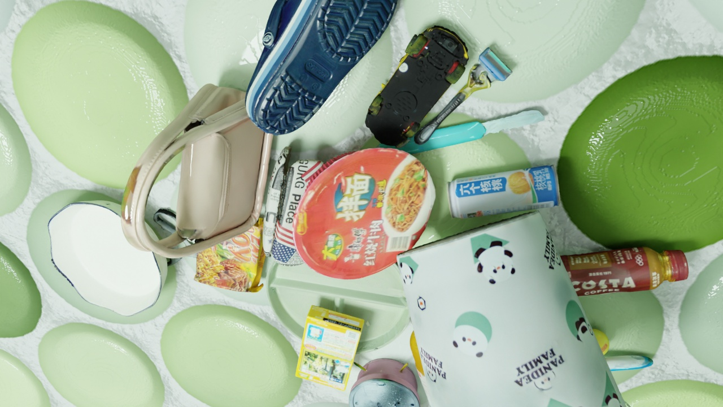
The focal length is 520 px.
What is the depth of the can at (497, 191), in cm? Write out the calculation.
Edge pixels: (448, 201), (558, 184)
True size ≈ 14.1 cm
Size in pixels = √((558 - 448)² + (201 - 184)²) = 111 px
Distance from the camera = focal length × true size / size in pixels = 520 × 14.1 / 111 = 66.1 cm
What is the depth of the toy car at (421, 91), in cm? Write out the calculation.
Edge pixels: (451, 30), (381, 143)
True size ≈ 16.0 cm
Size in pixels = √((451 - 381)² + (143 - 30)²) = 133 px
Distance from the camera = focal length × true size / size in pixels = 520 × 16.0 / 133 = 62.6 cm
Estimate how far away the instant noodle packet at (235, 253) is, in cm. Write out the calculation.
Edge pixels: (260, 218), (260, 289)
True size ≈ 10.7 cm
Size in pixels = 289 - 218 = 71 px
Distance from the camera = focal length × true size / size in pixels = 520 × 10.7 / 71 = 78.4 cm
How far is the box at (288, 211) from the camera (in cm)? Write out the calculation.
Edge pixels: (305, 159), (284, 264)
True size ≈ 14.8 cm
Size in pixels = √((305 - 284)² + (264 - 159)²) = 107 px
Distance from the camera = focal length × true size / size in pixels = 520 × 14.8 / 107 = 71.9 cm
